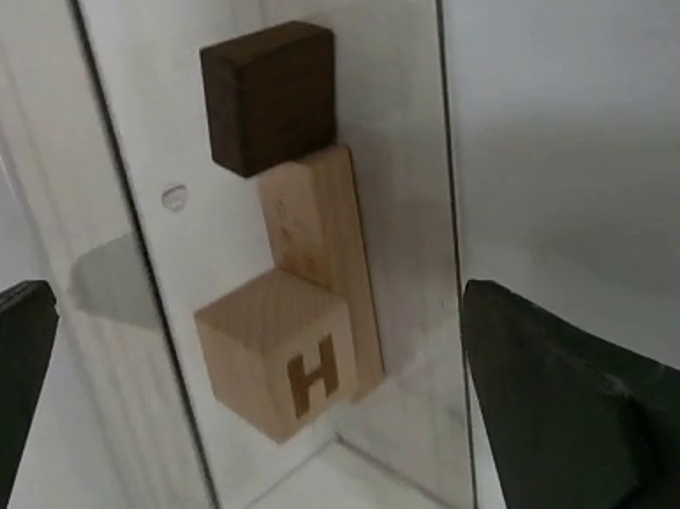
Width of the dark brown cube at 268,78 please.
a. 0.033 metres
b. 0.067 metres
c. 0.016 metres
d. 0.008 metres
a
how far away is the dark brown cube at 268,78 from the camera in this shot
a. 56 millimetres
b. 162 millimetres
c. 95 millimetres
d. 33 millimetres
b
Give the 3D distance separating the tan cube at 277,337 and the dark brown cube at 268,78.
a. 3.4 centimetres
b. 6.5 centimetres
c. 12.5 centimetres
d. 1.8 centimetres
b
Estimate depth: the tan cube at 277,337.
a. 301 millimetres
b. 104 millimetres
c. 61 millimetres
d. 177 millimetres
d
